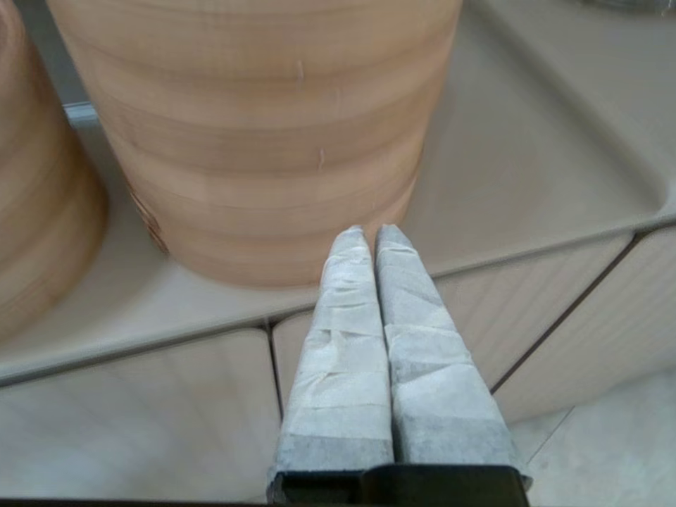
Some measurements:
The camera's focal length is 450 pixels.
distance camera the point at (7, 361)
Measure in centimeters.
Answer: approximately 35.1 centimetres
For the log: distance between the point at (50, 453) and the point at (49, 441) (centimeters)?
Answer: approximately 3.5 centimetres
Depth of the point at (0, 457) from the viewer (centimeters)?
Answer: approximately 45.5 centimetres
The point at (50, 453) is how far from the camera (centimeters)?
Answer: approximately 48.0 centimetres
